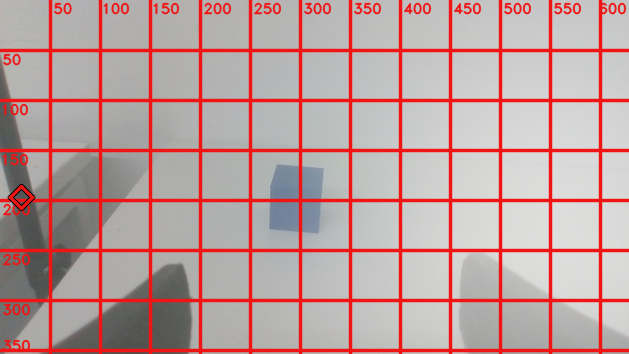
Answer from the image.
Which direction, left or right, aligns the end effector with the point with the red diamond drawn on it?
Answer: Left.
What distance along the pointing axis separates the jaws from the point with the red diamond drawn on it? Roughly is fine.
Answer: 0.30 m.
